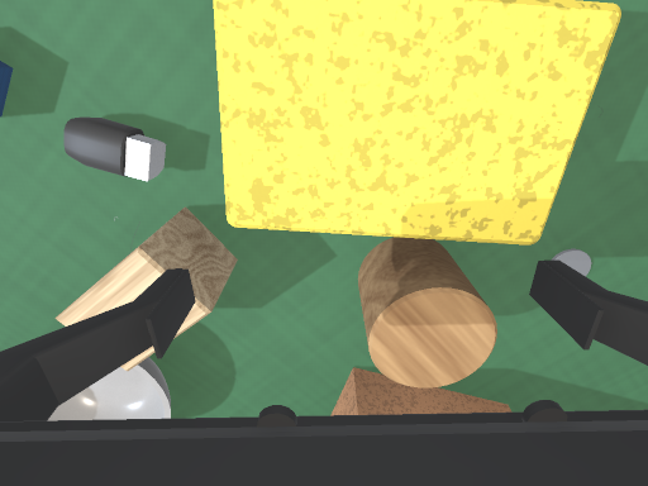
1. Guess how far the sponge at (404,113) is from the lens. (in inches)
About 3.5 inches
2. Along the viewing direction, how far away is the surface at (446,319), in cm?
About 11.1 centimetres
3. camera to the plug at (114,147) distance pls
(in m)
About 0.115 metres
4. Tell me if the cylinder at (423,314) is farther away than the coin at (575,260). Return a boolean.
False
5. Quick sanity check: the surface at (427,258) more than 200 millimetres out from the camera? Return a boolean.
False
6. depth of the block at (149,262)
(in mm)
About 106 millimetres
